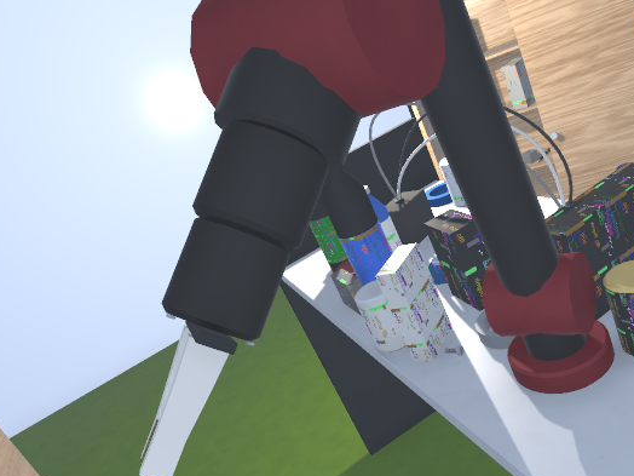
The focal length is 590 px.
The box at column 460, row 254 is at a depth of ninety-seven centimetres.
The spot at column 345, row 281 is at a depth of one hundred eighteen centimetres.
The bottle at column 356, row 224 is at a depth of one hundred fourteen centimetres.
